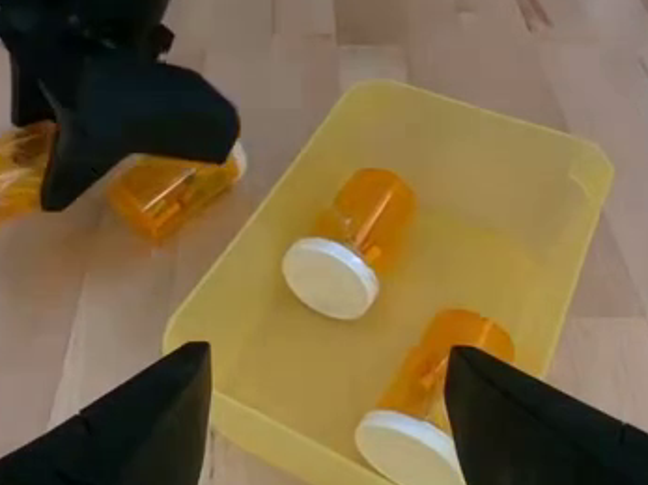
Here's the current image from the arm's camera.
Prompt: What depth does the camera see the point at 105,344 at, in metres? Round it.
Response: ~0.28 meters.

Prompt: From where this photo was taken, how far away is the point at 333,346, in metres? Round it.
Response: ~0.29 meters.

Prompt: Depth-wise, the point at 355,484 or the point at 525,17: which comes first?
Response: The point at 355,484.

